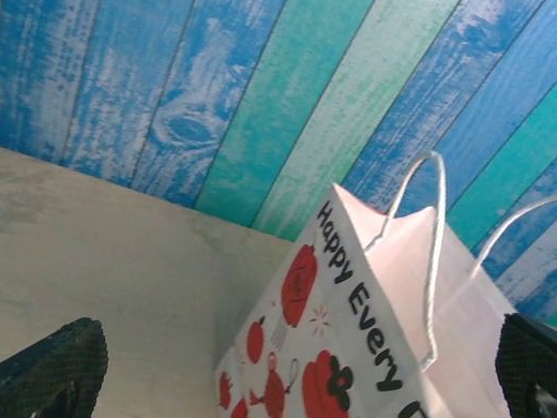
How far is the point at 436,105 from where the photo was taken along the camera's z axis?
22.23 inches

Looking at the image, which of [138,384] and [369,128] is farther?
[369,128]

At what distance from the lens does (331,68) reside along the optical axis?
1.737 feet

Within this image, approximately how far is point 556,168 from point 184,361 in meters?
0.609

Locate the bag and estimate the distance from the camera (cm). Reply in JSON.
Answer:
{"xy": [307, 311], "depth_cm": 29.2}

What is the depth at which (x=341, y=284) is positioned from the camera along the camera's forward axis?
10.32 inches

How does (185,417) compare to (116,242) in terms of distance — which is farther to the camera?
(116,242)

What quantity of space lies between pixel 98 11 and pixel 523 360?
1.761 ft

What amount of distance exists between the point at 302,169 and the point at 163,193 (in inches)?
8.24

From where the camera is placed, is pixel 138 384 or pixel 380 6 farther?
pixel 380 6

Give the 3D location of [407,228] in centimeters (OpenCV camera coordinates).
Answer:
(10.5, 1.6, 33.5)

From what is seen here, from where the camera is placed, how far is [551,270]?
76.6 cm

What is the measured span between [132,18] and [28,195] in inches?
9.61

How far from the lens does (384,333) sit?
0.732 ft

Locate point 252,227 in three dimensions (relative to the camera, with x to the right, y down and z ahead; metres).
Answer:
(-0.041, 0.030, 0.675)

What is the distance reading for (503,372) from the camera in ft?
0.300

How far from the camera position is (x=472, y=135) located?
59.4 cm

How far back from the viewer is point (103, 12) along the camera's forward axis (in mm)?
479
